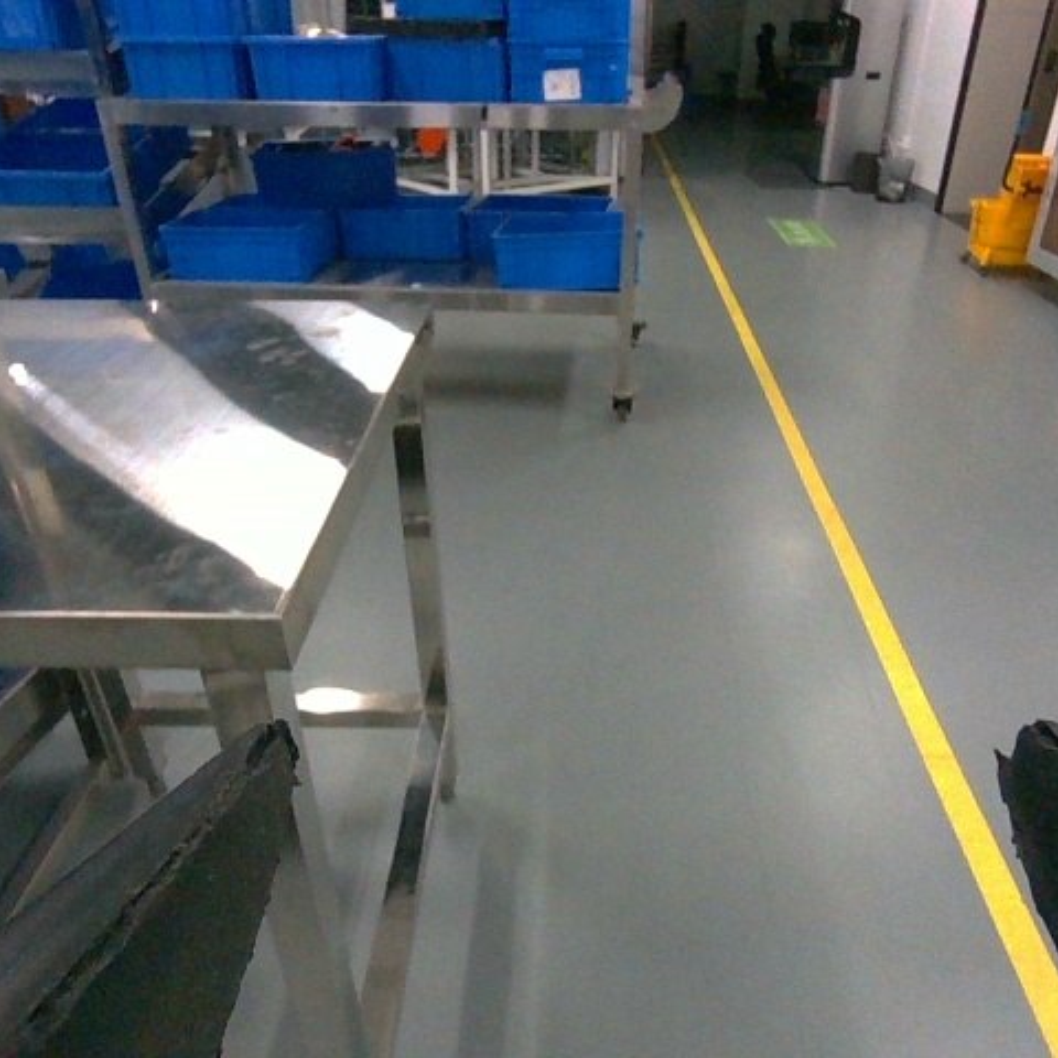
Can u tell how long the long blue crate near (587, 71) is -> Approximately 0.32 m.
